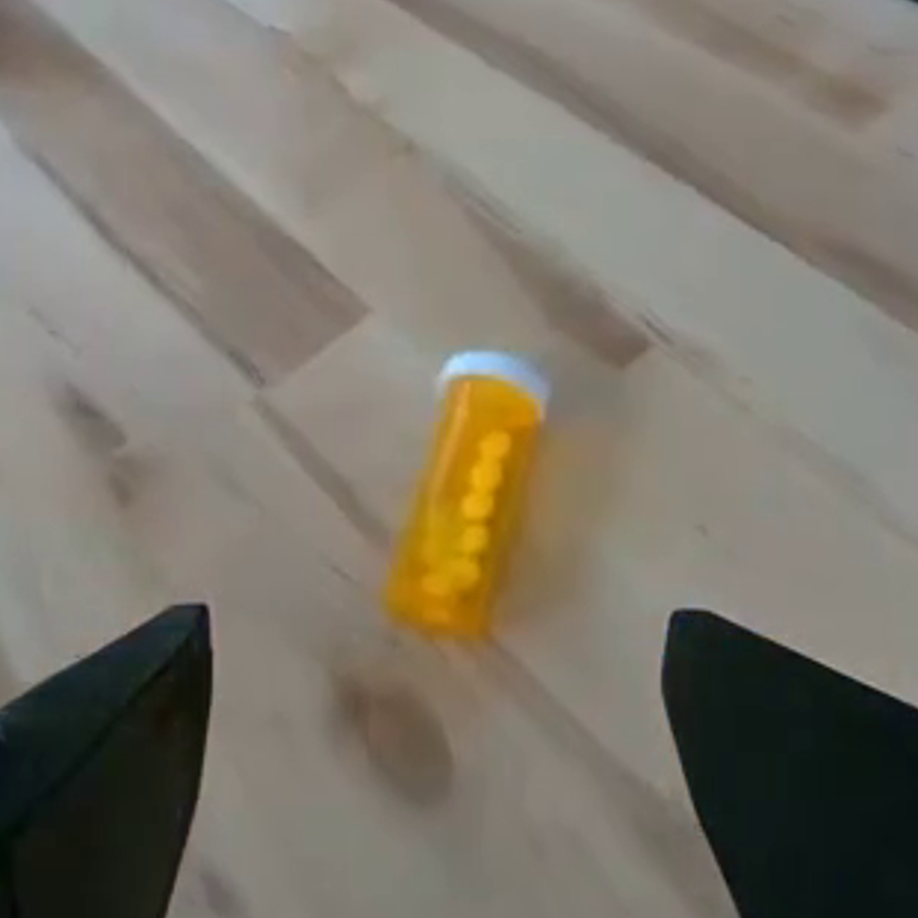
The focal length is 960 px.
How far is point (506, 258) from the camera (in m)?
0.268
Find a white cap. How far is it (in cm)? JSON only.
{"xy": [470, 364], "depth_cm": 22.2}
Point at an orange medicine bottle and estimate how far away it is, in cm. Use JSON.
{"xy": [464, 515], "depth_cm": 21.6}
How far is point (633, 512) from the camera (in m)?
0.222
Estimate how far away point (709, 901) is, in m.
0.180
